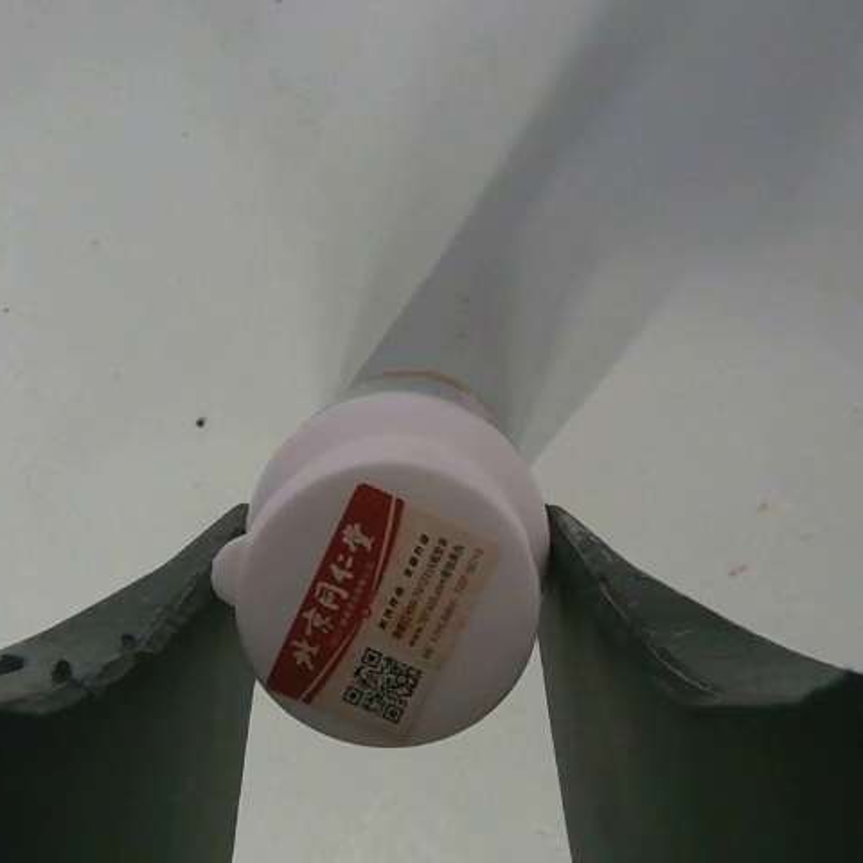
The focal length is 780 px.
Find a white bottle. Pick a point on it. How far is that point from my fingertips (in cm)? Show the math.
Where the fingertips would meet: pixel (400, 524), depth ~ 14.9 cm
White bottle: pixel (378, 574), depth ~ 10.0 cm
Forward = object depth - fingertip depth = 10.0 - 14.9 = -4.9 cm
Right of the fingertips ~ -0.3 cm
Down from the fingertips ~ 0.1 cm
Total distance = sqrt(forward**2 + right**2 + down**2) = sqrt((-4.9)**2 + (-0.3)**2 + 0.1**2) = 4.9 cm
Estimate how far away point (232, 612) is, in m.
0.11
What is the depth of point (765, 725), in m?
0.05
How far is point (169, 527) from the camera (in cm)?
21.7
